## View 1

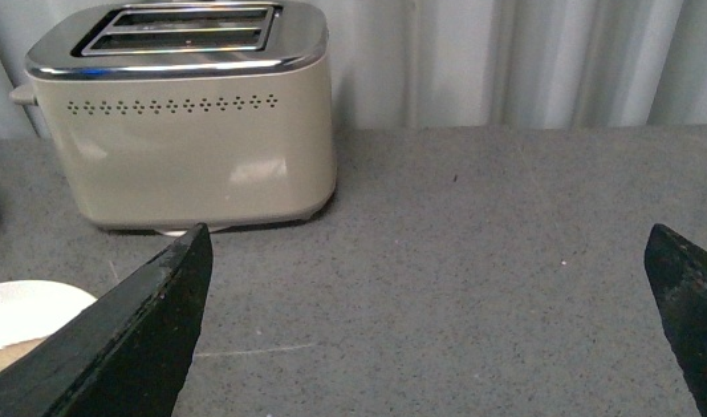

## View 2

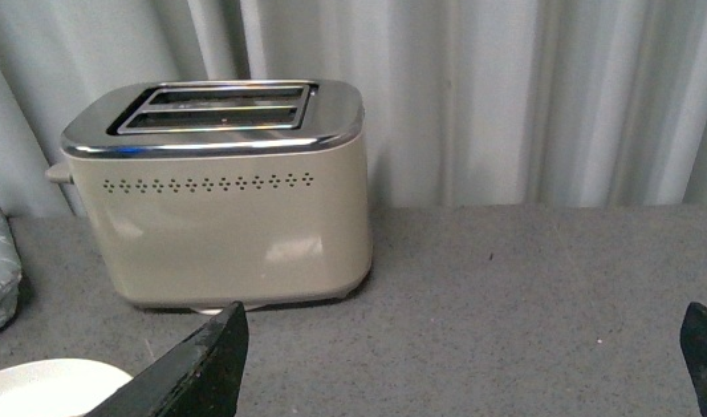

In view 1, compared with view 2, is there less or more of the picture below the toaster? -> more
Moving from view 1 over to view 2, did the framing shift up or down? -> up
